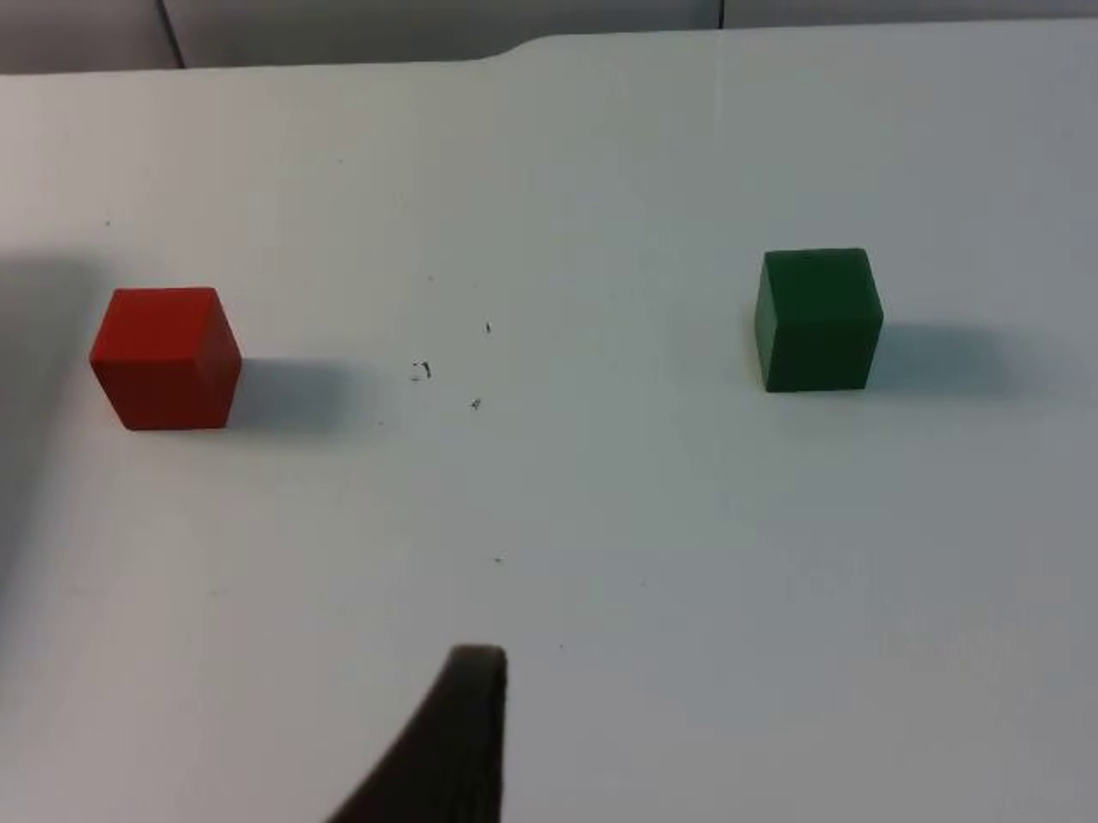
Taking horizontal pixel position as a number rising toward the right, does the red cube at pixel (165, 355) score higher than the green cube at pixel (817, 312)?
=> no
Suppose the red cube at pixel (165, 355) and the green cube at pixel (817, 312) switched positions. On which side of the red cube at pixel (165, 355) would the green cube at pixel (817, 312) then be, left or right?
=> left
